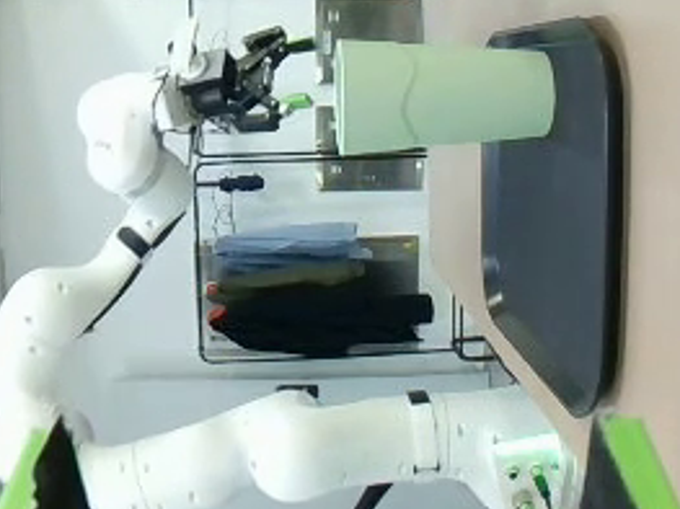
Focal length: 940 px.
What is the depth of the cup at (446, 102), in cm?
67.6
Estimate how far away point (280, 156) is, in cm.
434.5
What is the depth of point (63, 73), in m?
4.33
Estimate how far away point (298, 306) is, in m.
4.41
